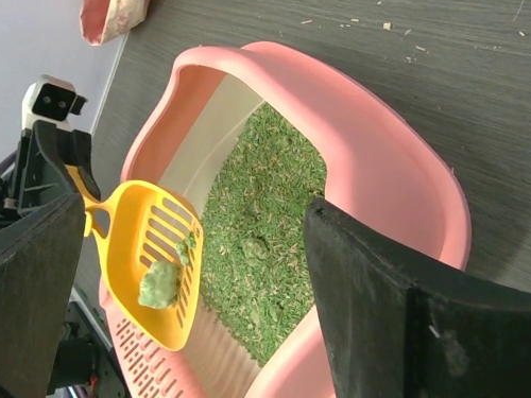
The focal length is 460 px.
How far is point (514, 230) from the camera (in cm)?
31.5
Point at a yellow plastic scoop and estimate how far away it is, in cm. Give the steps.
Position in the image: (154, 222)
Endpoints: (124, 182), (186, 340)
Apparent size = sqrt((186 - 124)**2 + (340 - 182)**2) = 170 px
Real size ~ 12.3 cm
Depth = focal length * real size / apparent size = 460 * 12.3 / 170 = 33.3 cm
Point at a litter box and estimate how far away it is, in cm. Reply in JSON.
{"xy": [392, 185], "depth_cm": 26.3}
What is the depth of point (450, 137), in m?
0.36
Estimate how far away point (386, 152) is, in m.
0.28
